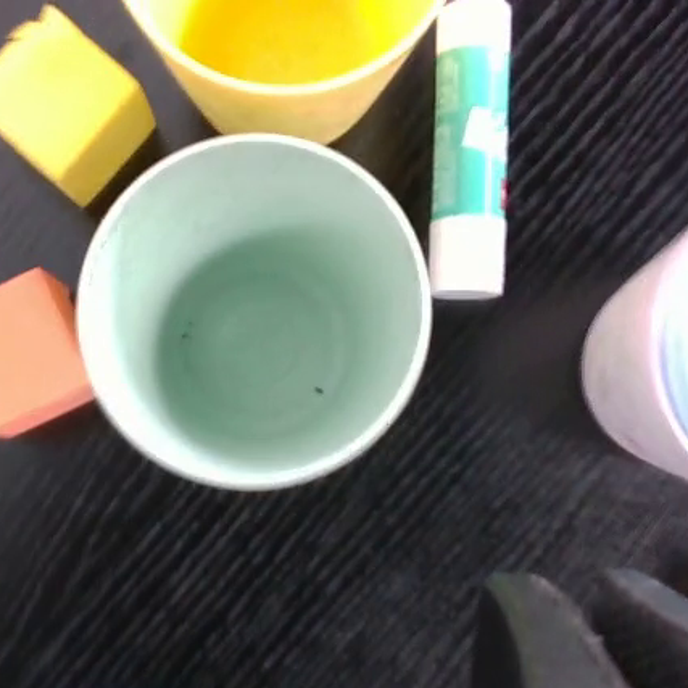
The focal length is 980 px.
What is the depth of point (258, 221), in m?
0.236
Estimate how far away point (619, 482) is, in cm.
29.5
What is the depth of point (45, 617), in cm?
31.1
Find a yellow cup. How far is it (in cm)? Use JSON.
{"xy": [284, 55], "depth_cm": 29.7}
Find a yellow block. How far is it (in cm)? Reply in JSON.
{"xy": [62, 100], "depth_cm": 27.2}
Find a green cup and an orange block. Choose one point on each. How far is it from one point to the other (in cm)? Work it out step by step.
Green cup: at (255, 331), depth ~ 28.3 cm
Orange block: at (10, 353), depth ~ 27.1 cm
Difference in the image plane ~ 6.9 cm
Depth difference = 28.3 - 27.1 = 1.2 cm
Straight-line distance = sqrt(difference in the image plane**2 + depth difference**2) = sqrt(6.9**2 + 1.2**2) = 7.0 cm
